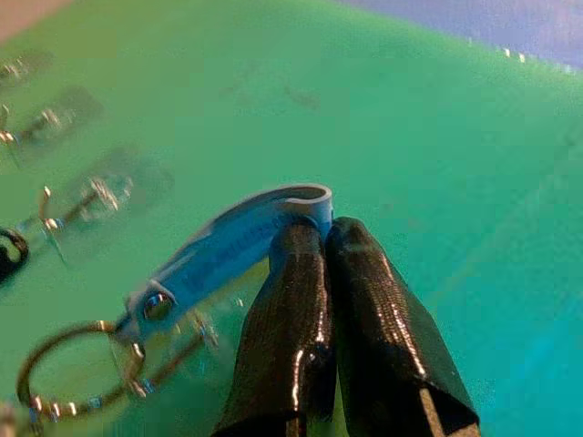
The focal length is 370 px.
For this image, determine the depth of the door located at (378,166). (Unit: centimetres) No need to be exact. Door not visible.
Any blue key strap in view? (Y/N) Y.
